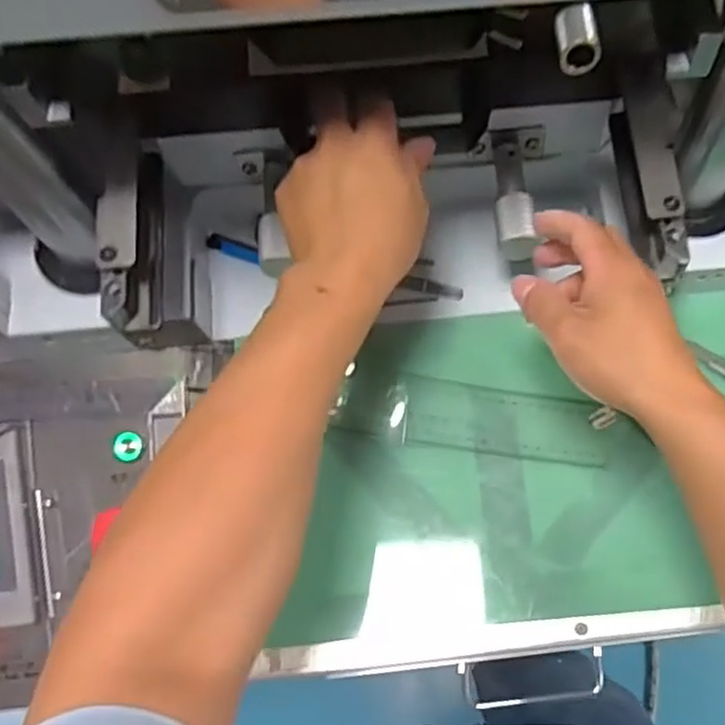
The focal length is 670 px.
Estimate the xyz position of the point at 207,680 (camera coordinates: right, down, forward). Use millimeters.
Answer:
(-67, 139, 289)

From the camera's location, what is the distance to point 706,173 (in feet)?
1.519

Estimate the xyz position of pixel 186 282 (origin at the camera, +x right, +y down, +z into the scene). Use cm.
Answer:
(-12.0, -5.1, 53.0)

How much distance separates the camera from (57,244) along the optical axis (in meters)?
0.527

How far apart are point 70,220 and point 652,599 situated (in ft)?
1.536

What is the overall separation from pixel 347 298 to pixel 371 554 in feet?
0.608

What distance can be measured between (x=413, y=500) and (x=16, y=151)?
1.025 ft

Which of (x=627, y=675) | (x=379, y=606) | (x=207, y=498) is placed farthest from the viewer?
(x=627, y=675)

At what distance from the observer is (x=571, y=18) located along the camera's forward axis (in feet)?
1.110

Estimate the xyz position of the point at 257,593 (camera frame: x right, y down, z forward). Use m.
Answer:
(-0.048, 0.110, 0.314)

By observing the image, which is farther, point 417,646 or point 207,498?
point 417,646

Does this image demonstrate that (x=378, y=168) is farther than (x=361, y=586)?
No

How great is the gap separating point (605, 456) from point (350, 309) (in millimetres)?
218

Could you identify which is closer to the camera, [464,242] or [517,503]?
[517,503]

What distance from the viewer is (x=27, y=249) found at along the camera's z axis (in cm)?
56.0

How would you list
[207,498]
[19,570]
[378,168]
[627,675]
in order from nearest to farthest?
1. [207,498]
2. [378,168]
3. [19,570]
4. [627,675]

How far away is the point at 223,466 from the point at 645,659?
1.245m

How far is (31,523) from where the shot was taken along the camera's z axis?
1.770 feet

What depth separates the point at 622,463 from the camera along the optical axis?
0.457 m

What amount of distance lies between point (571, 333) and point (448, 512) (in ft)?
0.553

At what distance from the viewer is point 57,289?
1.832ft

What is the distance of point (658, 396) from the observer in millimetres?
337

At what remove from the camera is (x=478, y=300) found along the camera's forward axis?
530mm
